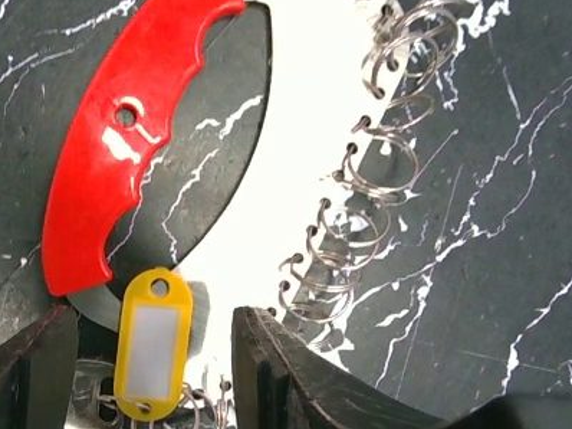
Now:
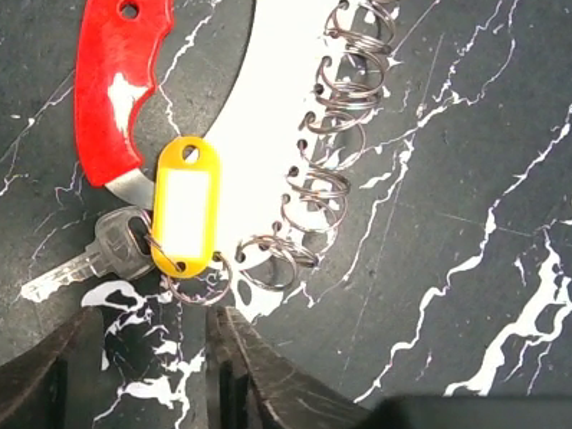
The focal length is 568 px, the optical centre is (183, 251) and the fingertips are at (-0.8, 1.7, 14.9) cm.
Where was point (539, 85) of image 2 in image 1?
[561, 216]
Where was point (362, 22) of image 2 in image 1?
[377, 155]
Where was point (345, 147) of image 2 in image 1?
[361, 284]
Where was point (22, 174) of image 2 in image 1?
[12, 318]
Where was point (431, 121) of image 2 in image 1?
[450, 255]
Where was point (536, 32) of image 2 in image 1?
[557, 162]
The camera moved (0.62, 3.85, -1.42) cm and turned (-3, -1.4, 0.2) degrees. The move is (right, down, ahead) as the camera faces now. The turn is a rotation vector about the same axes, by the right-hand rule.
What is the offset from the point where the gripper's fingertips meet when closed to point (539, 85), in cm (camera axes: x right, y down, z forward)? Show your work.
In image 1: (561, 216)
Lens distortion: small
Without the rotation = (561, 216) rotated by (3, 1.4, -0.2) degrees = (583, 184)
Parallax in y = 184 − 85 = 99 px
Pixels from centre = 184 − 251 = -67 px
Depth = (focal length × move down − pixels from centre × move ahead) / parallax = (568 × 3.85 − (-67) × (-1.42)) / 99 = (2186.8 − 95.14) / 99 = 2091.66 / 99 = 21.1 cm
Right of the camera ≈ 13.4 cm
Down from the camera ≈ -6.2 cm
From the fingertips = (right, down, depth) − fingertips = (13.4, -6.2, 21.1) − (-0.8, 1.7, 14.9) = (14.2, -7.9, 6.2) cm
Between the fingers? no
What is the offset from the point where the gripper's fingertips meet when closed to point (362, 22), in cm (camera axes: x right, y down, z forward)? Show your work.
In image 1: (377, 155)
Lens distortion: small
Without the rotation = (377, 155) rotated by (3, 1.4, -0.2) degrees = (394, 122)
Parallax in y = 122 − 22 = 100 px
Pixels from centre = 122 − 251 = -129 px
Depth = (focal length × move down − pixels from centre × move ahead) / parallax = (568 × 3.85 − (-129) × (-1.42)) / 100 = (2186.8 − 183.18) / 100 = 2003.62 / 100 = 20.0 cm
Right of the camera = (x − centre x) × depth / focal length = (362 − 183) × 20.0 / 568 = 6.3 cm
Down from the camera = (y − centre y) × depth / focal length = (22 − 251) × 20.0 / 568 = -8.1 cm
From the fingertips = (right, down, depth) − fingertips = (6.3, -8.1, 20.0) − (-0.8, 1.7, 14.9) = (7.1, -9.8, 5.1) cm
Between the fingers? no
